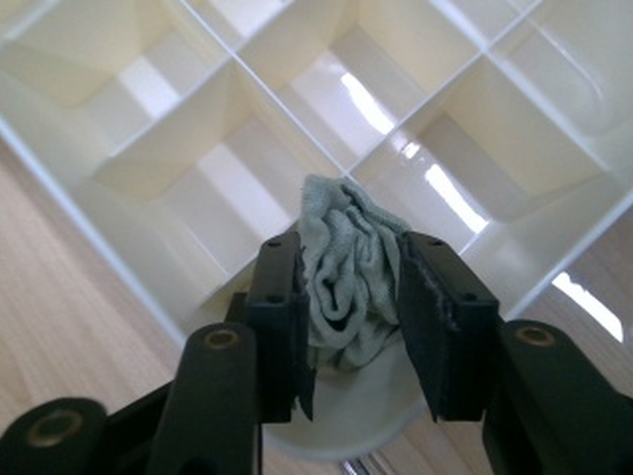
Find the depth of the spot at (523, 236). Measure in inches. I'd say 6.3 inches.
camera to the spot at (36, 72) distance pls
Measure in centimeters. I'd estimate 16.5 centimeters.
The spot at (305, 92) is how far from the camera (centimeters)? About 19.2 centimeters from the camera.
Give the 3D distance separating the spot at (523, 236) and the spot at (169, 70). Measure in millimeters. Around 167 millimeters.
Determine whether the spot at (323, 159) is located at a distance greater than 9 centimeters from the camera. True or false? True.
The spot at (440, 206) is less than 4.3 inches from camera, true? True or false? False.
